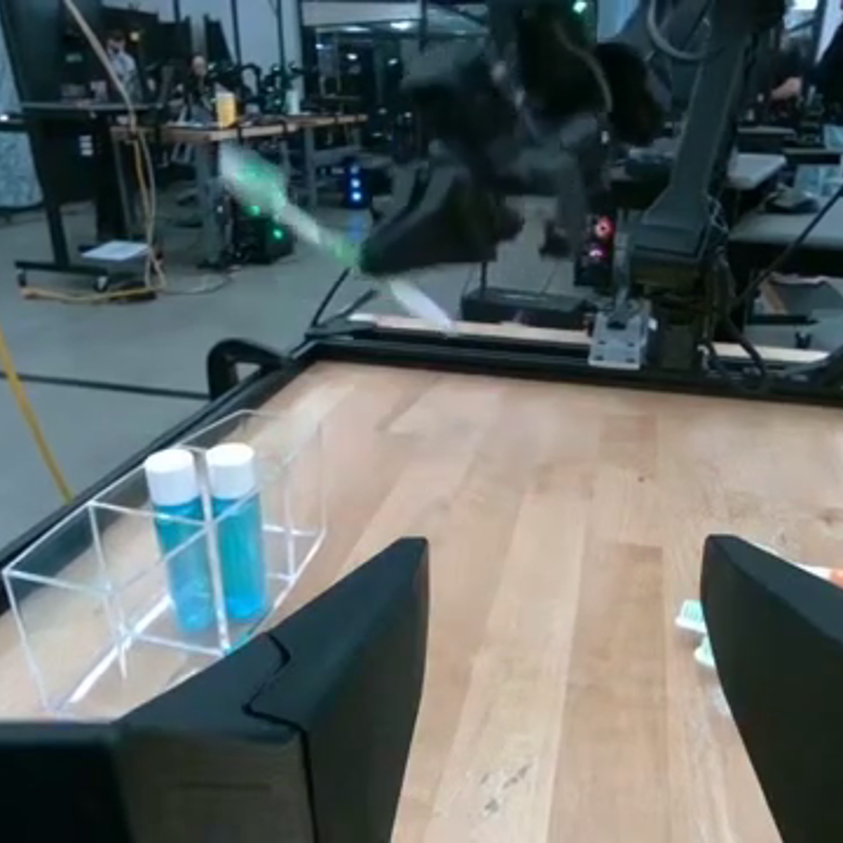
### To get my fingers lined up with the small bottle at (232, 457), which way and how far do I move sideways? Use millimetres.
Close to 136 mm to the left.

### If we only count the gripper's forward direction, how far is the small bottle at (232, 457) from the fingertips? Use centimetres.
24.3 cm forward.

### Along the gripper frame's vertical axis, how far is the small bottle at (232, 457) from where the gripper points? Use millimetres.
Move 83 mm down.

